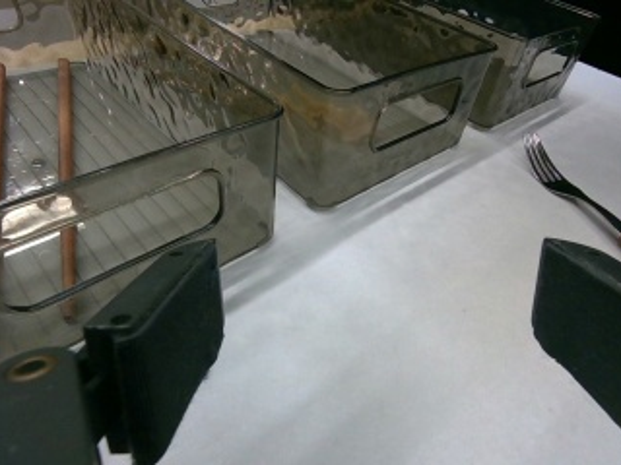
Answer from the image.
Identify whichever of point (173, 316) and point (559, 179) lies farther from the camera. point (559, 179)
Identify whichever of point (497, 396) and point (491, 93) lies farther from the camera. point (491, 93)
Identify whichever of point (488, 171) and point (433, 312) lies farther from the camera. point (488, 171)
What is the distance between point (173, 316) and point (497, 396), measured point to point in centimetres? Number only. 15.4
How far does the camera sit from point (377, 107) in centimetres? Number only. 22.1
